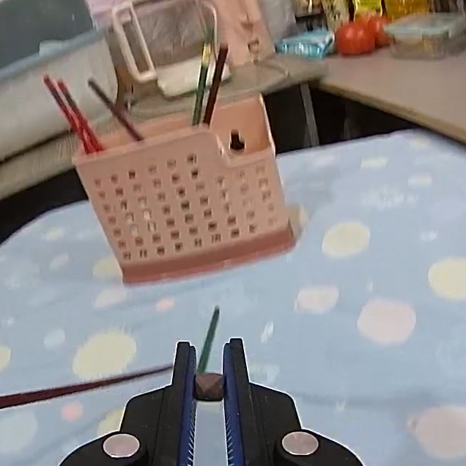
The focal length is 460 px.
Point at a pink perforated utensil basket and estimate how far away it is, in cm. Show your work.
Position in the image: (181, 204)
Endpoints: (96, 215), (277, 172)
Apparent span = √((277 - 96)² + (215 - 172)²) = 186 px
Actual span ≈ 18.2 cm
Depth = focal length · actual span / apparent span = 460 · 18.2 / 186 = 45.0 cm
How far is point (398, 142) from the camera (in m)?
0.601
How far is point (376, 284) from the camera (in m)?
0.374
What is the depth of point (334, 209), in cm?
49.4
